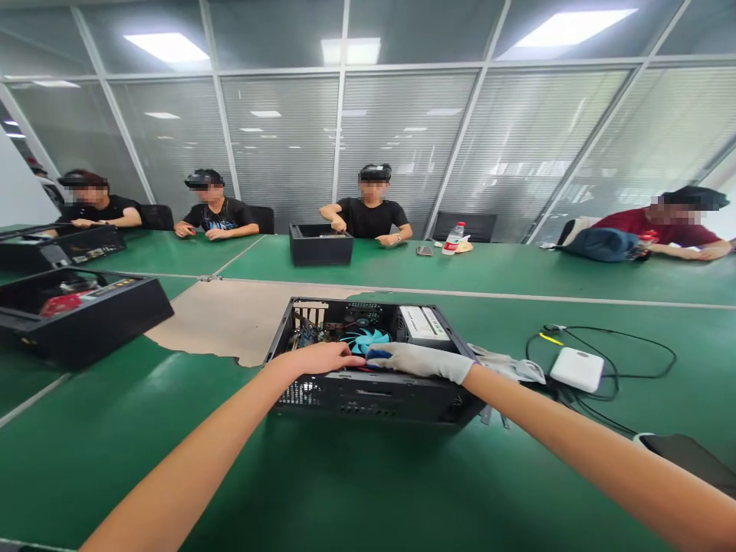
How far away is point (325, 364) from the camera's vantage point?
0.364 meters

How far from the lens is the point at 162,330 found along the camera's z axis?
0.573 meters

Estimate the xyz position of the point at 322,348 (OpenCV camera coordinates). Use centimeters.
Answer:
(-7.7, 16.1, 39.4)

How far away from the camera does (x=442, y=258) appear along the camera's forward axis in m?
1.528

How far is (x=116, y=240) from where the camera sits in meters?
1.079

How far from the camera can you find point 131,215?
1426 mm

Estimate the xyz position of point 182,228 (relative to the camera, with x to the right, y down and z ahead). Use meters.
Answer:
(-1.221, -0.421, 1.379)

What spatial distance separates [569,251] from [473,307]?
1.086 meters

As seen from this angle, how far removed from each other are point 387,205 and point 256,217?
3.216 ft

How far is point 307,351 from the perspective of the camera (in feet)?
1.218

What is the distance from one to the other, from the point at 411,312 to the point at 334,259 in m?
0.683

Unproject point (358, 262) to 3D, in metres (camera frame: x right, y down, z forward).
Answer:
(-0.056, -0.087, 1.249)

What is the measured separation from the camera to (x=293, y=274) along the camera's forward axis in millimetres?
1084

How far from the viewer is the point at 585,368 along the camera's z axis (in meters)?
0.693

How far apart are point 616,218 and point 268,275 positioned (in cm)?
282.3

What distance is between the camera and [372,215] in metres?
1.674

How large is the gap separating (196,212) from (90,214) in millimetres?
776

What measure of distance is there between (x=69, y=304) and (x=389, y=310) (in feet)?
2.908
